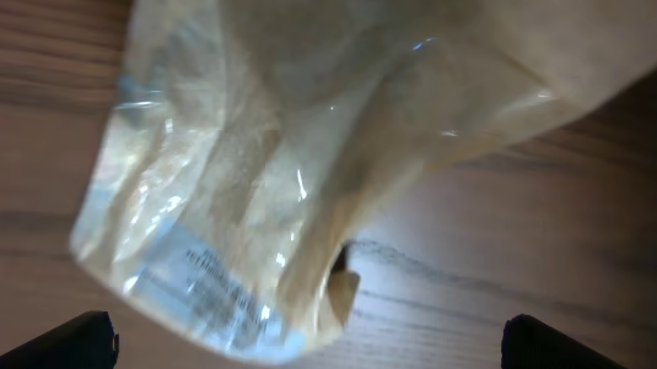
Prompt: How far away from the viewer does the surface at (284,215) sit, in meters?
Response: approximately 0.134 meters

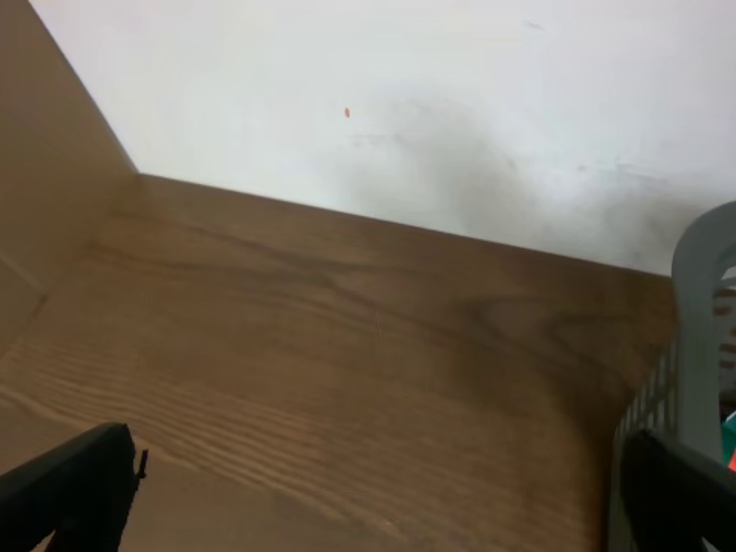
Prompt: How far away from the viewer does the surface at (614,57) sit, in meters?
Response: approximately 0.392 meters

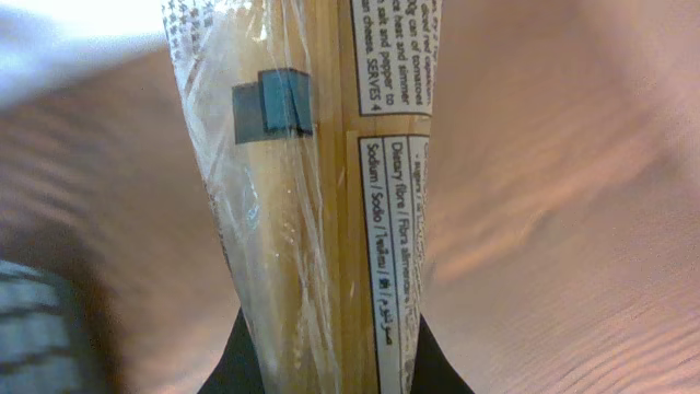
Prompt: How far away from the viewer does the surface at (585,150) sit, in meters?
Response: approximately 0.343 meters

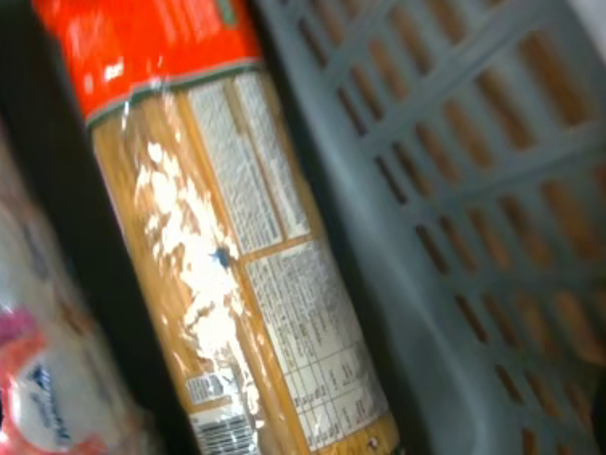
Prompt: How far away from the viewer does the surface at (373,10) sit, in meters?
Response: approximately 0.180 meters

